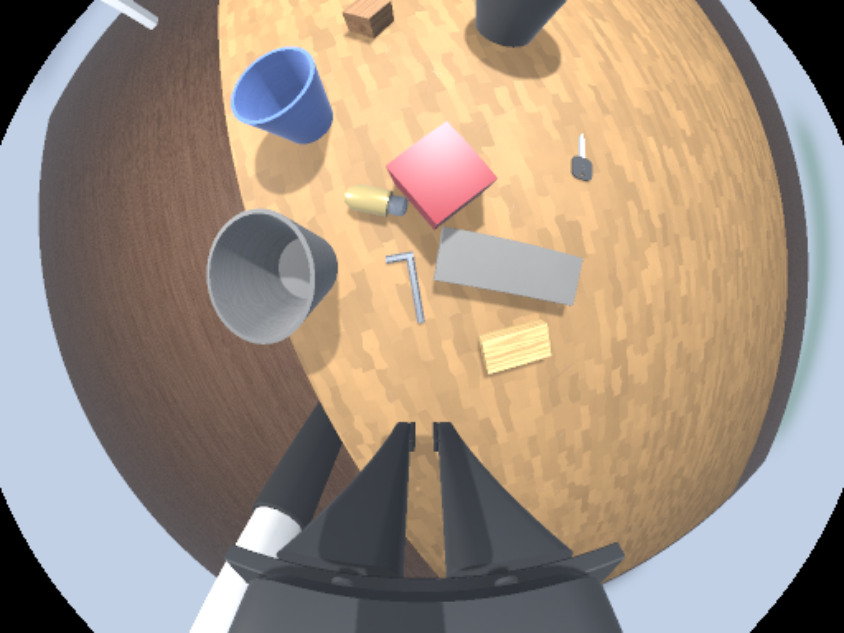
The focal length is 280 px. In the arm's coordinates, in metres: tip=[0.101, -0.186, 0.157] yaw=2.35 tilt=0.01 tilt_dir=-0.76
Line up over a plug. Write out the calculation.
Plug: at (375, 200)
Going straight down, the gripper lands at: (425, 337)
Offset right in the picture: about -0.037 m
Offset up in the picture: about 0.116 m
Picture right, in the arm's axes = (cos(yaw), sin(yaw)) = (cos(2.35), sin(2.35)) = (-0.703, 0.711)
Picture up, in the arm's axes = (-sin(yaw), cos(yaw)) = (-0.711, -0.703)
Move = offset right * picture right + offset up * picture up = -0.037 * (-0.703, 0.711) + 0.116 * (-0.711, -0.703) = (-0.056, -0.108) m
Goal = tip + move = (0.101, -0.186) + (-0.056, -0.108) = (0.045, -0.294) m
Length of the move = sqrt((-0.056)^2 + (-0.108)^2) = 0.122 m
Lined up to begin with (within 0.02 m)? 0.122 >= 0.02, so no
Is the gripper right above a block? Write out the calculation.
Block: at (515, 345)
Going straight down, the gripper lands at: (425, 337)
Offset right in the picture: about 0.076 m
Offset up in the picture: about 0.000 m
Picture right, in the arm's axes = (cos(yaw), sin(yaw)) = (cos(2.35), sin(2.35)) = (-0.703, 0.711)
Picture up, in the arm's axes = (-sin(yaw), cos(yaw)) = (-0.711, -0.703)
Move = offset right * picture right + offset up * picture up = 0.076 * (-0.703, 0.711) + 0.000 * (-0.711, -0.703) = (-0.053, 0.054) m
Goal = tip + move = (0.101, -0.186) + (-0.053, 0.054) = (0.048, -0.132) m
Length of the move = sqrt((-0.053)^2 + 0.054^2) = 0.076 m
Lined up (within 0.02 m)? 0.076 >= 0.02, so no
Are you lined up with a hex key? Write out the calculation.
Hex key: at (412, 281)
Going straight down, the gripper lands at: (425, 337)
Offset right in the picture: about -0.010 m
Offset up in the picture: about 0.051 m
Picture right, in the arm's axes = (cos(yaw), sin(yaw)) = (cos(2.35), sin(2.35)) = (-0.703, 0.711)
Picture up, in the arm's axes = (-sin(yaw), cos(yaw)) = (-0.711, -0.703)
Move = offset right * picture right + offset up * picture up = -0.010 * (-0.703, 0.711) + 0.051 * (-0.711, -0.703) = (-0.029, -0.043) m
Goal = tip + move = (0.101, -0.186) + (-0.029, -0.043) = (0.072, -0.229) m
Length of the move = sqrt((-0.029)^2 + (-0.043)^2) = 0.052 m
Lined up (within 0.02 m)? 0.052 >= 0.02, so no
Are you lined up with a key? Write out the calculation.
Key: at (581, 164)
Going straight down, the gripper lands at: (425, 337)
Offset right in the picture: about 0.143 m
Offset up in the picture: about 0.164 m
Picture right, in the arm's axes = (cos(yaw), sin(yaw)) = (cos(2.35), sin(2.35)) = (-0.703, 0.711)
Picture up, in the arm's axes = (-sin(yaw), cos(yaw)) = (-0.711, -0.703)
Move = offset right * picture right + offset up * picture up = 0.143 * (-0.703, 0.711) + 0.164 * (-0.711, -0.703) = (-0.217, -0.014) m
Goal = tip + move = (0.101, -0.186) + (-0.217, -0.014) = (-0.116, -0.200) m
Length of the move = sqrt((-0.217)^2 + (-0.014)^2) = 0.217 m
Lined up (within 0.02 m)? 0.217 >= 0.02, so no
